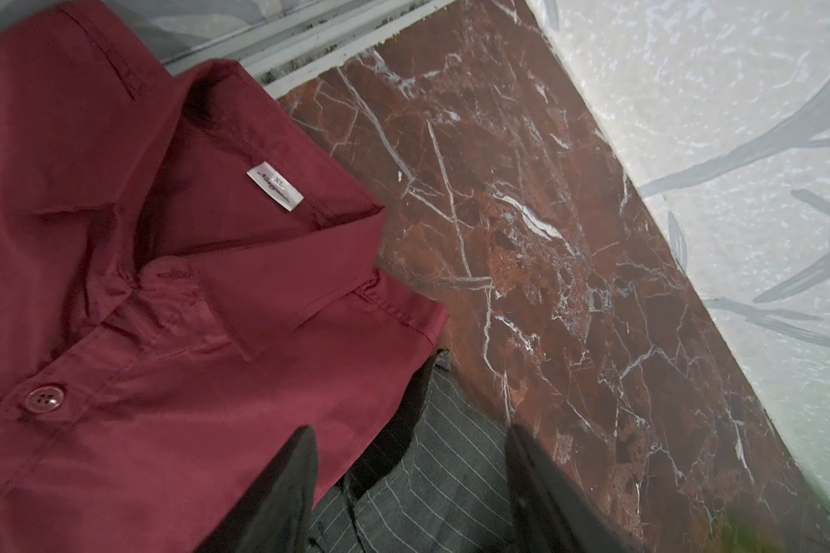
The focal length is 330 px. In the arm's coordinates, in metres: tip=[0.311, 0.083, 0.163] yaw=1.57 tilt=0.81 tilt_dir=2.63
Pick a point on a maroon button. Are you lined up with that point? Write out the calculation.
Maroon button: pixel (44, 398)
Spot straight below the gripper: (320, 392)
Gap right in the picture ≈ -0.118 m
Gap up in the picture ≈ 0.005 m
Picture right, in the arm's axes = (cos(yaw), sin(yaw)) = (cos(1.57), sin(1.57)) = (0.001, 1.000)
Picture up, in the arm's axes = (-sin(yaw), cos(yaw)) = (-1.000, 0.001)
Move = gap right × picture right + gap up × picture up = -0.118 × (0.001, 1.000) + 0.005 × (-1.000, 0.001) = (-0.005, -0.118) m
Target = tip + move = (0.311, 0.083) + (-0.005, -0.118) = (0.306, -0.035) m
Distance to move = √((-0.005)² + (-0.118)²) = 0.118 m
Lined up (within 0.02 m)? 0.118 ≥ 0.02, so no
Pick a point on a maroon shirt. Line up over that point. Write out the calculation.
Maroon shirt: pixel (165, 320)
Spot straight below the gripper: (320, 392)
Gap right in the picture ≈ -0.079 m
Gap up in the picture ≈ 0.037 m
Picture right, in the arm's axes = (cos(yaw), sin(yaw)) = (cos(1.57), sin(1.57)) = (0.001, 1.000)
Picture up, in the arm's axes = (-sin(yaw), cos(yaw)) = (-1.000, 0.001)
Move = gap right × picture right + gap up × picture up = -0.079 × (0.001, 1.000) + 0.037 × (-1.000, 0.001) = (-0.037, -0.079) m
Target = tip + move = (0.311, 0.083) + (-0.037, -0.079) = (0.274, 0.004) m
Distance to move = √((-0.037)² + (-0.079)²) = 0.087 m
Lined up before the move (within 0.02 m)? 0.087 ≥ 0.02, so no
